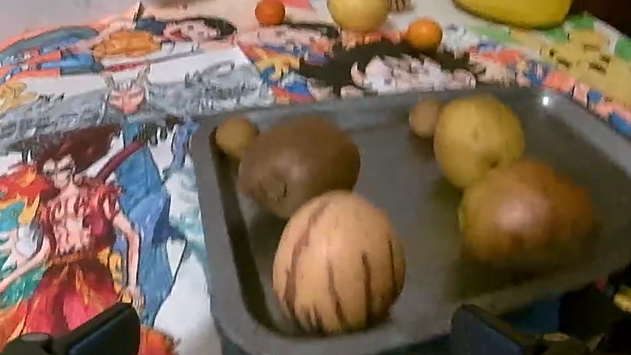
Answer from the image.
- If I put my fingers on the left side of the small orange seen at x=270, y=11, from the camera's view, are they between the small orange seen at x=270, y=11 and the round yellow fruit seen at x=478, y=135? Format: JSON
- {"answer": "no"}
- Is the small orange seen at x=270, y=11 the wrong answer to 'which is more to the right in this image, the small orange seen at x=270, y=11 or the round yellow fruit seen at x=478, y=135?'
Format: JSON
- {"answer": "yes"}
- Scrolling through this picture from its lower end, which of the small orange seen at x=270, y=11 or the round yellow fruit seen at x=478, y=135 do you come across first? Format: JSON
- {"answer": "the round yellow fruit"}
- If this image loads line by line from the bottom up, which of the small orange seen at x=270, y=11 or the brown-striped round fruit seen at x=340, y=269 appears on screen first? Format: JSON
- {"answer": "the brown-striped round fruit"}
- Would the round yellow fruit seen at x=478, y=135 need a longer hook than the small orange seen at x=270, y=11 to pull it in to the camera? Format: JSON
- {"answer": "no"}
